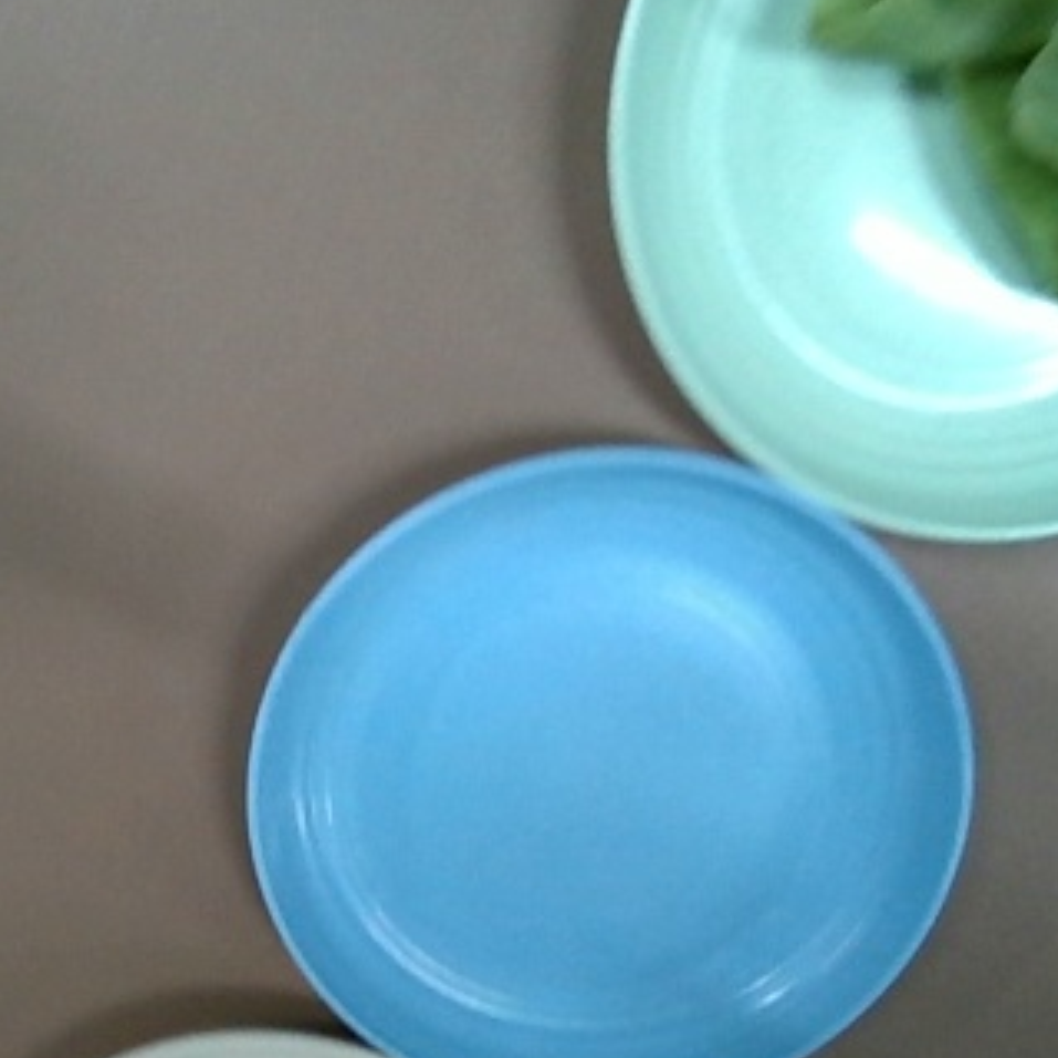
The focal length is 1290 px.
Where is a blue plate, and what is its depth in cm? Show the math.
Location: (618, 741)
Edge pixels: (250, 781), (970, 781)
Apparent size = 970 - 250 = 720 px
True size ≈ 19.5 cm
Distance = focal length × true size / apparent size = 1290 × 19.5 / 720 = 34.9 cm
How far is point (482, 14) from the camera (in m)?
0.31
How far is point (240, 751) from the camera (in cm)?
37.7
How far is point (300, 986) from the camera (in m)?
0.40
